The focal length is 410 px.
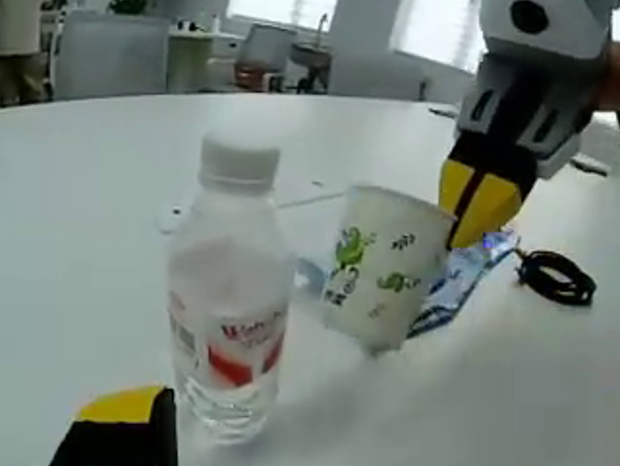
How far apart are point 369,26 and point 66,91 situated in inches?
93.85

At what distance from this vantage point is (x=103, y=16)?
4.161ft

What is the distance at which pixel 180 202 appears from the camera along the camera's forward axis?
479 mm

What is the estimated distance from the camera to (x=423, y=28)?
2.580 m

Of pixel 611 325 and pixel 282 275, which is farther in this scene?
pixel 611 325

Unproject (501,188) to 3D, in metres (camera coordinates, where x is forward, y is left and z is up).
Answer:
(0.200, -0.102, 0.024)

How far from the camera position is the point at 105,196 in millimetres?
456

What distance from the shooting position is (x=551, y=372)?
30.7 cm

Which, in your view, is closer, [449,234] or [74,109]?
[449,234]

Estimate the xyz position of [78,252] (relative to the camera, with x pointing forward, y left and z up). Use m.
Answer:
(0.354, 0.231, -0.021)

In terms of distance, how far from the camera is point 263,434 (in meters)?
0.234

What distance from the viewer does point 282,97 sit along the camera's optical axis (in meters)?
1.163

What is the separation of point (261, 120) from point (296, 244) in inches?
20.32

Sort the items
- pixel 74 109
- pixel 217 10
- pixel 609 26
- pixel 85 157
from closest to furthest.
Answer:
pixel 609 26, pixel 85 157, pixel 74 109, pixel 217 10

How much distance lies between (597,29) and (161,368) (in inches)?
13.59

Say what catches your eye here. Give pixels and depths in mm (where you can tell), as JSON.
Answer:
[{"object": "water bottle", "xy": [228, 314]}, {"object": "table", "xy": [4, 256]}, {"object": "coiled black cable", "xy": [555, 277]}, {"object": "paper cup", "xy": [383, 262], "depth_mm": 210}, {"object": "blue packet", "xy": [460, 281], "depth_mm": 411}]

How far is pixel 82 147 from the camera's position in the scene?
56.8 cm

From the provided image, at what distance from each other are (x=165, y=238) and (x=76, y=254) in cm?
9.8
